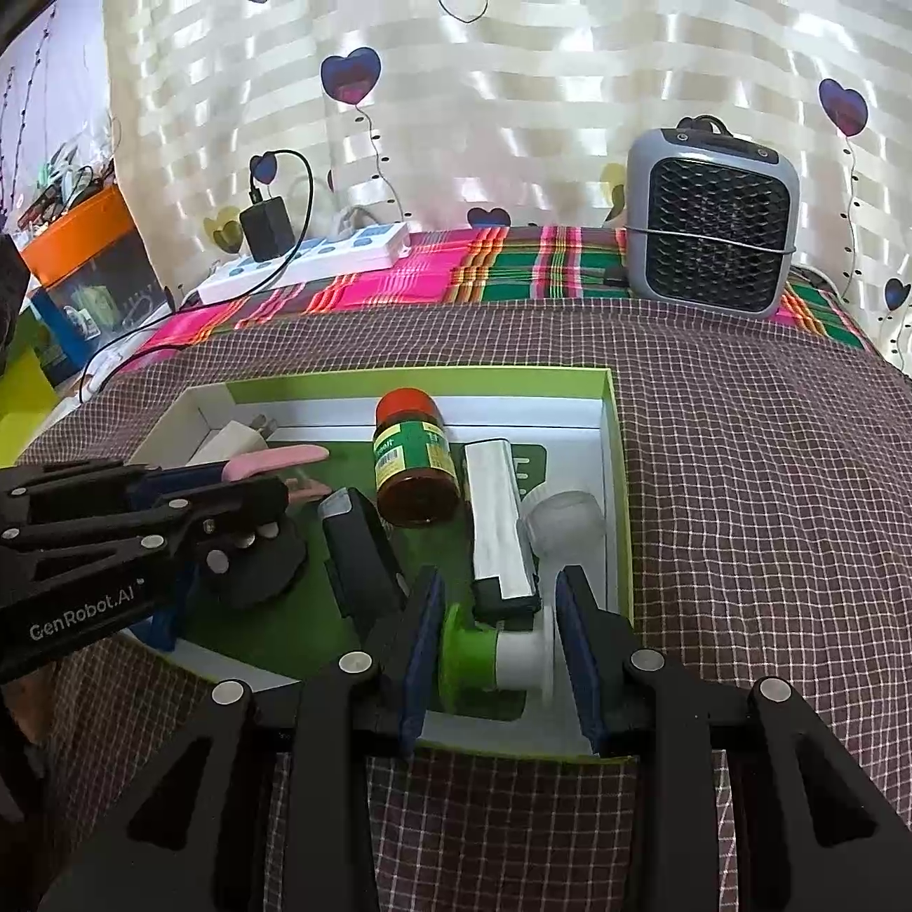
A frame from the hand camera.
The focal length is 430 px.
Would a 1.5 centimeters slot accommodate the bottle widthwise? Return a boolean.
False
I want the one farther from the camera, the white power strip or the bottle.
white power strip
